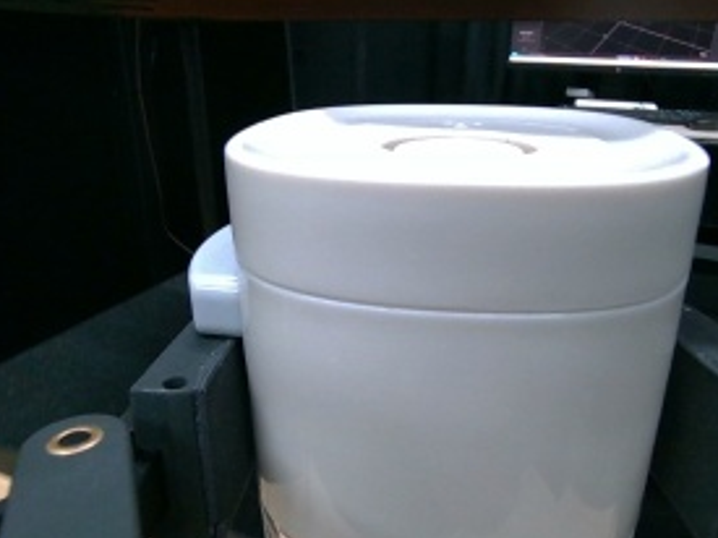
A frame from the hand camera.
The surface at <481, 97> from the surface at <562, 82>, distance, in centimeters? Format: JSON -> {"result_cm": 29}
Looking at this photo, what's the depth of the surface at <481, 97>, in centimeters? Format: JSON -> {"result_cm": 201}
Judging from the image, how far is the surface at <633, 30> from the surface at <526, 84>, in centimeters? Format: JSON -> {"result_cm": 38}
